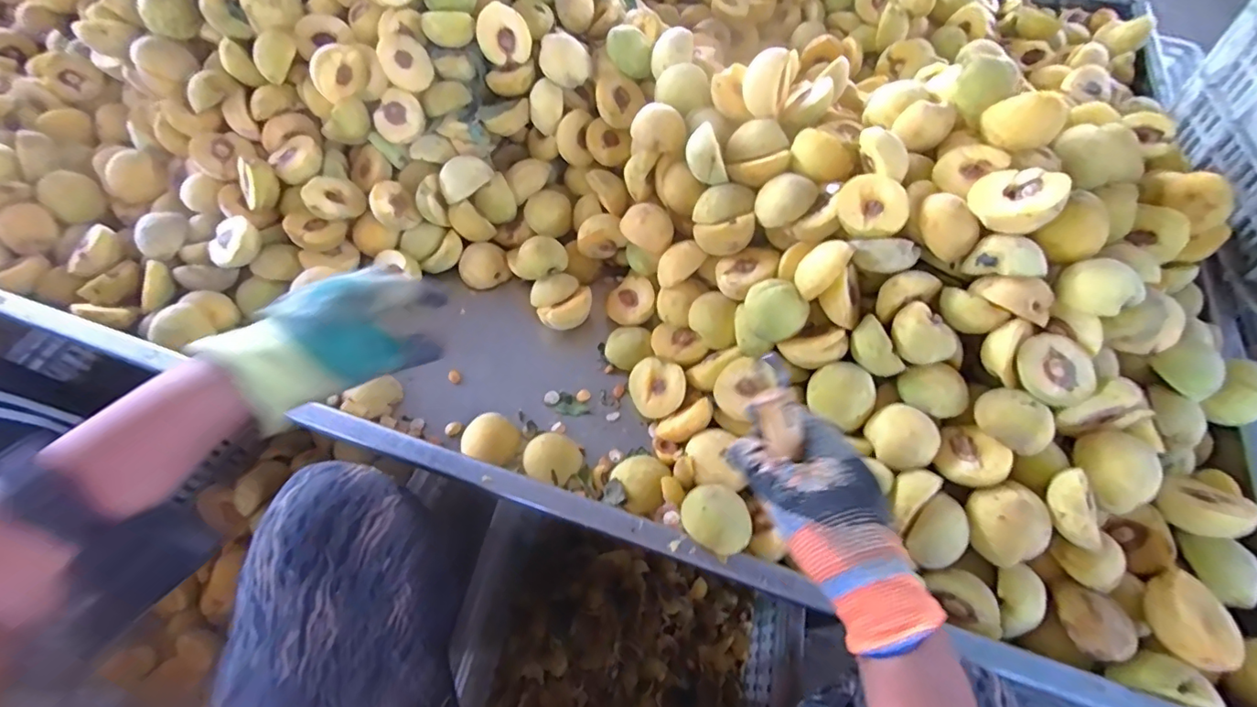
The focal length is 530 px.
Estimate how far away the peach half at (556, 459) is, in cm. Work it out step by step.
Endpoints: (522, 459), (584, 459)
True span ≈ 6.0 cm
Span in the image = 584 - 522 = 62 px
Depth = focal length × true span / span in the image = 530 × 6.0 / 62 = 51.3 cm
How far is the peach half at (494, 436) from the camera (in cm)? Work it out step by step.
Endpoints: (460, 439), (522, 439)
True span ≈ 6.1 cm
Span in the image = 522 - 460 = 62 px
Depth = focal length × true span / span in the image = 530 × 6.1 / 62 = 52.1 cm
